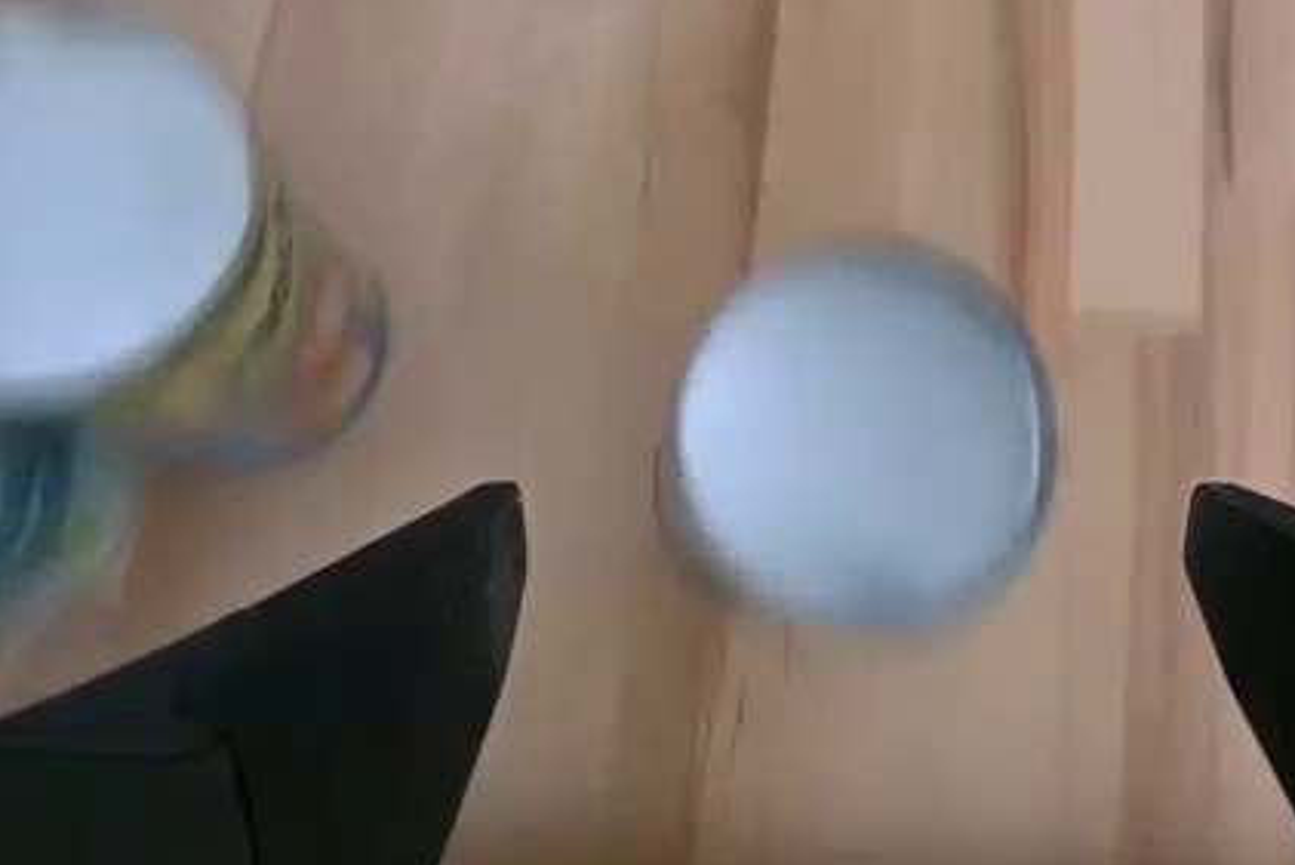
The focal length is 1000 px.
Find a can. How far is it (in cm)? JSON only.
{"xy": [862, 444], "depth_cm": 17.3}
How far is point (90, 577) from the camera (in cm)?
23.1
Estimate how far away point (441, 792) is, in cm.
8.6
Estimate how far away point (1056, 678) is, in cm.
26.1
